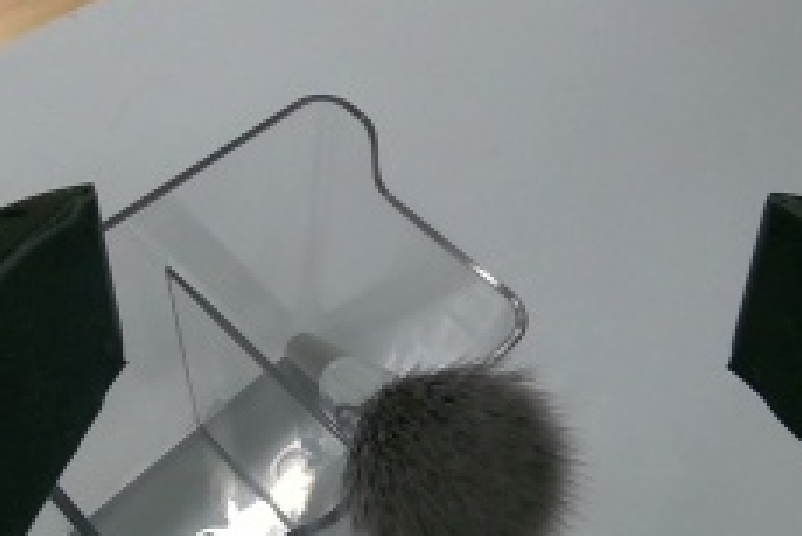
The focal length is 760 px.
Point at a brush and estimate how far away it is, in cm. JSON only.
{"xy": [460, 474], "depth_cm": 8.3}
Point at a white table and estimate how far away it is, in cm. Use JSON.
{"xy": [730, 92], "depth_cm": 32.2}
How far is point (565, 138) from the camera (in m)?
0.295
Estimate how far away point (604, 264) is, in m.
0.264
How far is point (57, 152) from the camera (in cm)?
26.2
